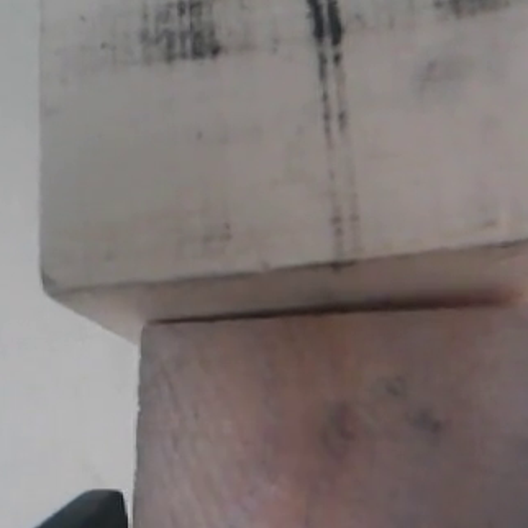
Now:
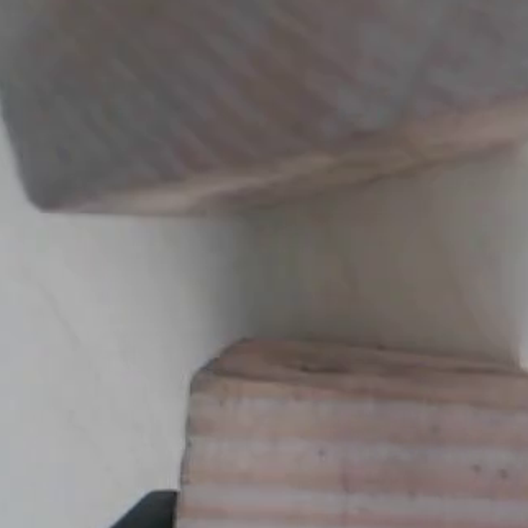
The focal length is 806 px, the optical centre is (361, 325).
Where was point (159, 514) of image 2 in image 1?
on the gripper
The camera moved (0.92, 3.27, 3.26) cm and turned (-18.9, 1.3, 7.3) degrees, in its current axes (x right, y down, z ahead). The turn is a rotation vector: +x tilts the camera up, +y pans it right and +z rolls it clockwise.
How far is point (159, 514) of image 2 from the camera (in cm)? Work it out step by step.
In image 1: it moves with the camera, so can't triangulate
Estimated depth ≈ 10.6 cm
